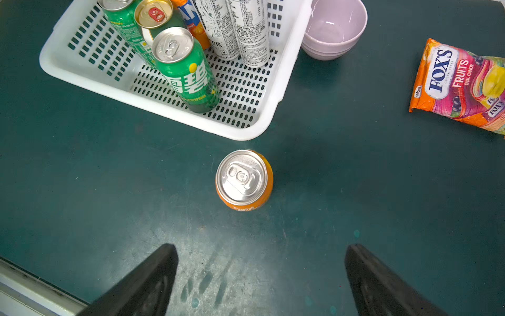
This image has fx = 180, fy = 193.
- how much do we translate the arm in the plane perpendicular to the gripper's axis to target the green can at (x=181, y=62)
- 9.8 cm left; 8.6 cm up
- In order to align with the orange can at (x=244, y=174), should the arm translate left or right?
- Left
- I need to center on the slim silver-white can at (x=248, y=11). Shift left or right?
- Left
- My fingers vs the white basket at (x=86, y=56): how far apart, left to right?
- 28.7 cm left
- tell me up or down in the wrist image to point at the white basket at (x=86, y=56)
- Up
- Would the gripper still be short of the green can at (x=181, y=62) after advancing 8.9 cm in the direction it points?
- Yes
